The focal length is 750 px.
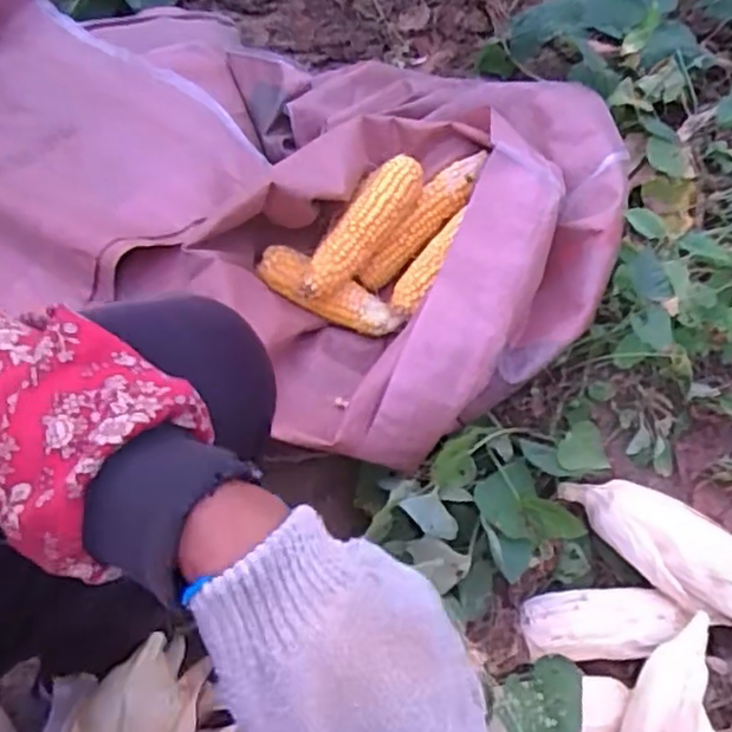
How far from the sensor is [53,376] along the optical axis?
0.32m

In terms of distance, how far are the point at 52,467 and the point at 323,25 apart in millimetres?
1074

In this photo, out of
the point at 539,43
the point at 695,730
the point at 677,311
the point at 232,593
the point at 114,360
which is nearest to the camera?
the point at 232,593

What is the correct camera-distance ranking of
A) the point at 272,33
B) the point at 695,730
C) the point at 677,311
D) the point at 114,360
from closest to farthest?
the point at 114,360 < the point at 695,730 < the point at 677,311 < the point at 272,33

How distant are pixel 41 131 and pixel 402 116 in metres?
0.42

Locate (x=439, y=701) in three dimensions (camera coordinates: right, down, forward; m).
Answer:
(0.026, 0.119, 0.276)

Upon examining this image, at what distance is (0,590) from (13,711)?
0.31 meters

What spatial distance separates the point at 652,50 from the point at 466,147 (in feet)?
1.19

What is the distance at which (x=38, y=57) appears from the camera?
3.248ft

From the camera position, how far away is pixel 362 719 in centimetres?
27.0

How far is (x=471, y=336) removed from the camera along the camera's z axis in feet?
2.19

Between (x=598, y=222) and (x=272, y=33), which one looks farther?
(x=272, y=33)

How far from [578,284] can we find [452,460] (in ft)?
0.71

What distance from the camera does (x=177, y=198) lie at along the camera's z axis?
2.610ft

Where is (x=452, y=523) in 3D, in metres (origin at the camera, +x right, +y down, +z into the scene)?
(0.073, 0.131, 0.640)

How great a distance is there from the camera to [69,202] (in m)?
0.78

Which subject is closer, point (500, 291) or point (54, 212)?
point (500, 291)

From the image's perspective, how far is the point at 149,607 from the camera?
0.50 meters

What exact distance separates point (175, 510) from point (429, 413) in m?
0.38

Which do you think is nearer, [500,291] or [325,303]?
[500,291]

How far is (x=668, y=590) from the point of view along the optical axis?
2.282 feet

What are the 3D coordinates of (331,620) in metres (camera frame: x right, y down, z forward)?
(-0.012, 0.093, 0.284)

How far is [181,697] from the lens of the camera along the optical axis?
1.825 ft
